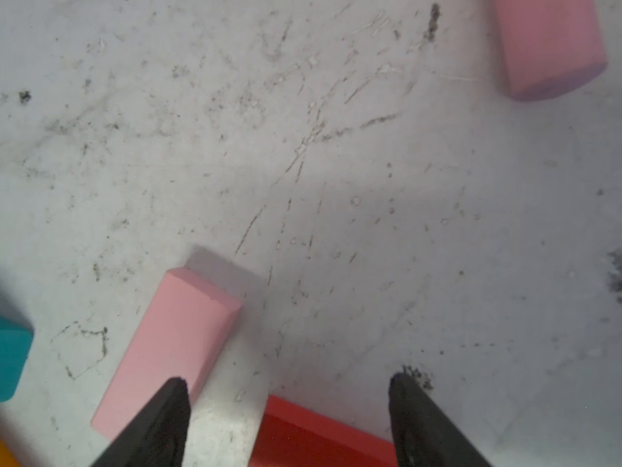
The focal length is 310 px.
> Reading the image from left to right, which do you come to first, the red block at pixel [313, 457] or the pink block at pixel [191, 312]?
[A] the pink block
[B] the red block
[A]
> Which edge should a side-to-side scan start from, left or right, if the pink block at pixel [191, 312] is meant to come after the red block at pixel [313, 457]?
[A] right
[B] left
[A]
